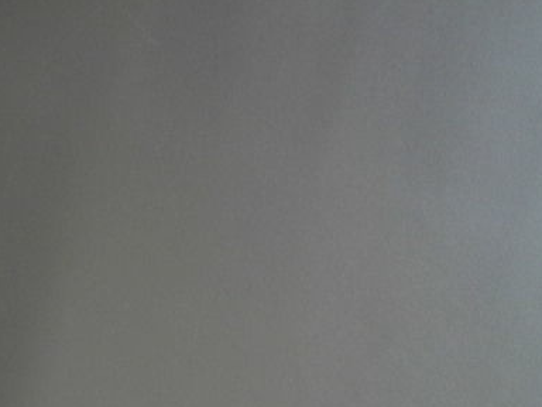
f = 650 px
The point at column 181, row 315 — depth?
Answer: 32.9 cm
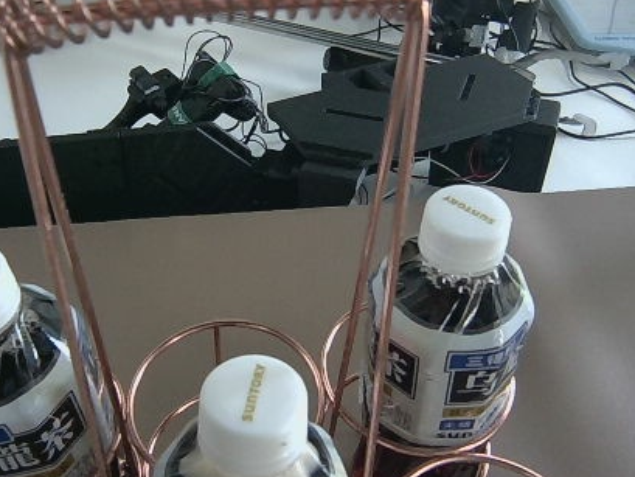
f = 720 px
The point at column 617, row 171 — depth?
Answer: 81.3 cm
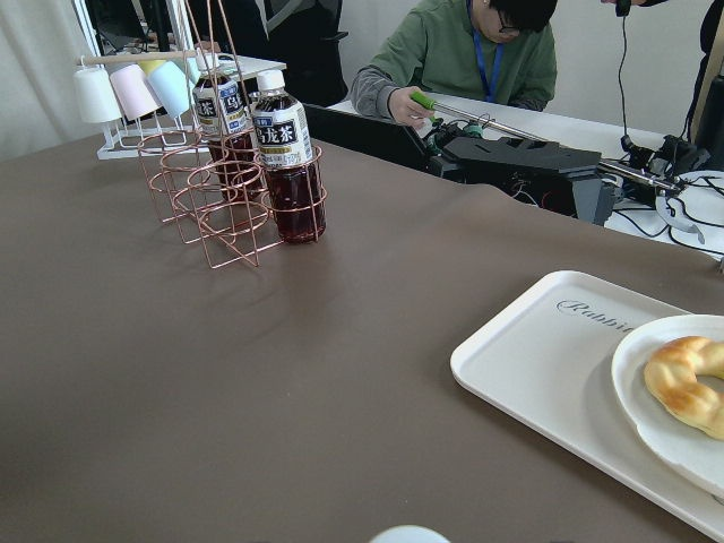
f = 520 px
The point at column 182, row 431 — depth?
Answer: 44.4 cm
